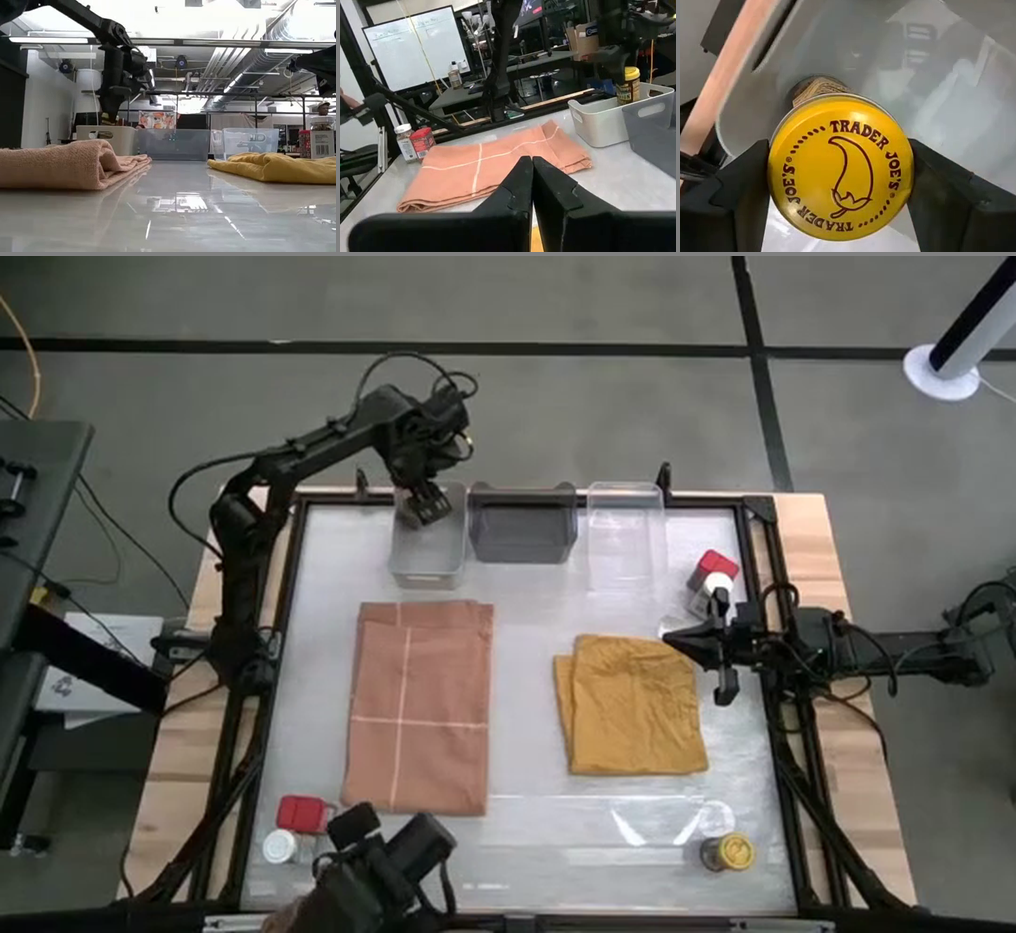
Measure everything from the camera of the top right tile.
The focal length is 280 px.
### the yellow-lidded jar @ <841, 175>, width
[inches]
Probably around 1.8 inches.

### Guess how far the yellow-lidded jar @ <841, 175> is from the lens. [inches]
The depth is 3.3 inches.

